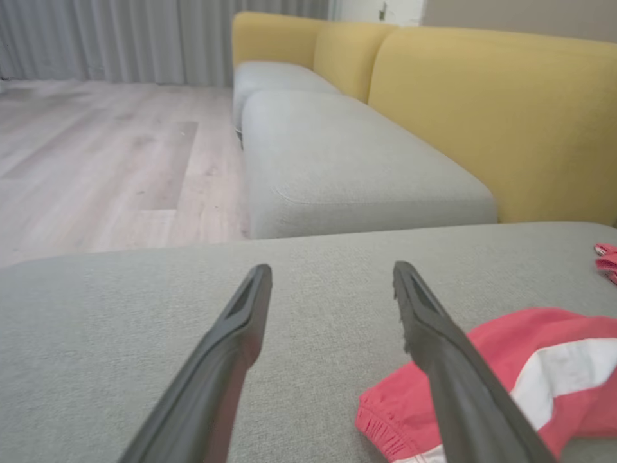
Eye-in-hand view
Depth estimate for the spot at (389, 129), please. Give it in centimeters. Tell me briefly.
Approximately 103cm.
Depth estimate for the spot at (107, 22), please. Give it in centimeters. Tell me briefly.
Approximately 298cm.
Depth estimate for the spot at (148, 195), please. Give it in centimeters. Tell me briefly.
Approximately 130cm.
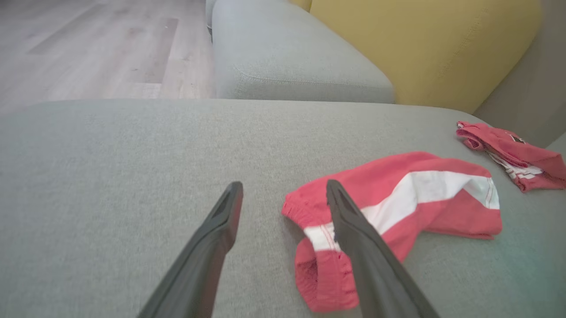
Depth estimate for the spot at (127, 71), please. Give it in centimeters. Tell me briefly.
Approximately 111cm.
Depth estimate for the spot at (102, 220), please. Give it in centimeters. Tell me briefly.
Approximately 20cm.
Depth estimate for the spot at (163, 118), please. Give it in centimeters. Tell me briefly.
Approximately 32cm.
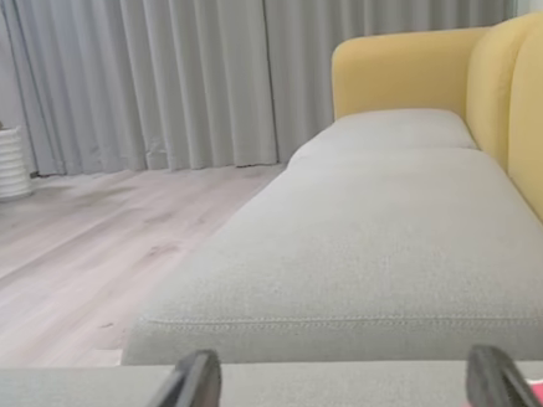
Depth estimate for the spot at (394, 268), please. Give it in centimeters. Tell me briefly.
Approximately 72cm.
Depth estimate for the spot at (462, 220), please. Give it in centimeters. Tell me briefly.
Approximately 89cm.
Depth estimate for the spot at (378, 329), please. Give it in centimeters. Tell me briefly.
Approximately 64cm.
